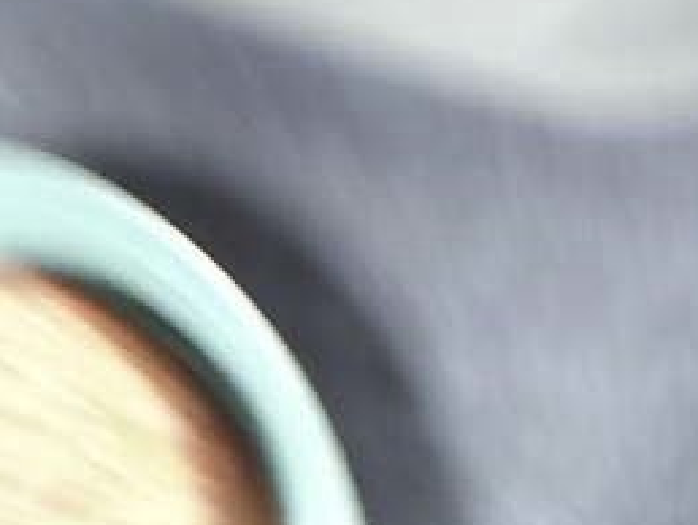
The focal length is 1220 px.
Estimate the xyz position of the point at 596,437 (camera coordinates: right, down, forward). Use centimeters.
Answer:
(4.4, 3.1, 22.1)

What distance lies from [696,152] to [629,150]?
0.011 meters

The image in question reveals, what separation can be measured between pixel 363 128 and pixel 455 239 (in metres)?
0.030

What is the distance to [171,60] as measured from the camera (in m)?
0.268

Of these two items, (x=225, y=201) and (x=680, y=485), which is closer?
(x=680, y=485)

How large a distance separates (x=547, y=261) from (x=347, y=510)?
5.9 centimetres

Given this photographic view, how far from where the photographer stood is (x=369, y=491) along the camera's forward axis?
0.232m

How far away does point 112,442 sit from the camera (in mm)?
228

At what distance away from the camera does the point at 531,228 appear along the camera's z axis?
0.233 meters

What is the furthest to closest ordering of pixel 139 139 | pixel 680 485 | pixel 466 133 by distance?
1. pixel 139 139
2. pixel 466 133
3. pixel 680 485

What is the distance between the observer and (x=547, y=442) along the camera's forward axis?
0.223 metres

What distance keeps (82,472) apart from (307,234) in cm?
6.6

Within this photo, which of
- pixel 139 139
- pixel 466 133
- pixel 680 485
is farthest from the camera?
pixel 139 139

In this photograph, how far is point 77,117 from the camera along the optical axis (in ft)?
0.900

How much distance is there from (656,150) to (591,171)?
0.012 metres

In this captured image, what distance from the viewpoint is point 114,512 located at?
0.737 ft

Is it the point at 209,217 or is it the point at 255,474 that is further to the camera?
the point at 209,217

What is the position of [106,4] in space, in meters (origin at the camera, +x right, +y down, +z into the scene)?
(-0.055, -0.058, 0.276)

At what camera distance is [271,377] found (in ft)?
0.763

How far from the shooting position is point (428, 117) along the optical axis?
24.4 cm

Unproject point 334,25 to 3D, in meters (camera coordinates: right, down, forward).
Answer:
(-0.003, -0.047, 0.250)

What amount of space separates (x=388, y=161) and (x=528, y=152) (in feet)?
0.090

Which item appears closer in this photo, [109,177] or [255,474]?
[255,474]
